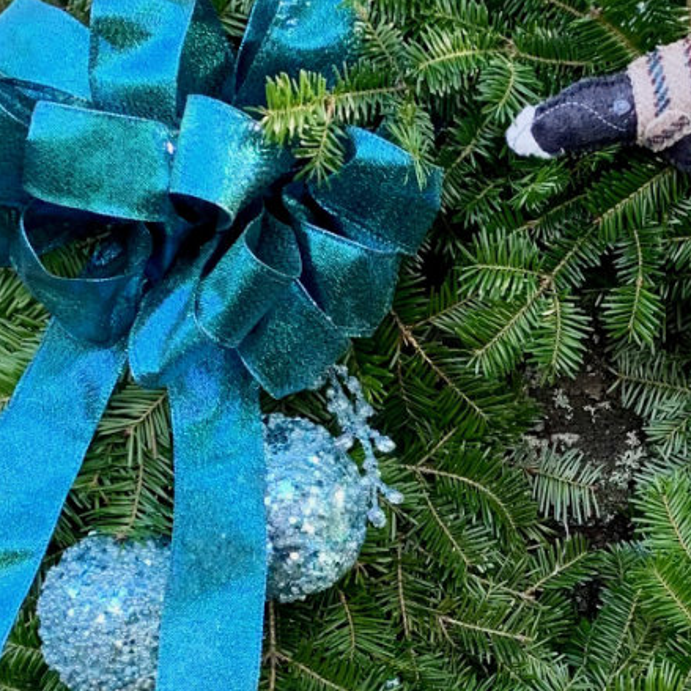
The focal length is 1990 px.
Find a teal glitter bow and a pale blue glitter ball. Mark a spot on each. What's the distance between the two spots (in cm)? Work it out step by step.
Teal glitter bow: at (162, 315), depth ≈ 87.1 cm
Pale blue glitter ball: at (310, 507), depth ≈ 85.2 cm
Gap across the image ≈ 10.7 cm
Depth gap = 87.1 - 85.2 = 1.9 cm
Total distance = √(gap across the image² + depth gap²) = √(10.7² + 1.9²) = 10.9 cm
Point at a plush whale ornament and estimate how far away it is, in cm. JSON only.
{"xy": [687, 98], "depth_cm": 87.1}
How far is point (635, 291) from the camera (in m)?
0.921
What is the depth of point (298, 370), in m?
0.869
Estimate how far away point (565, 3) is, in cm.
90.1
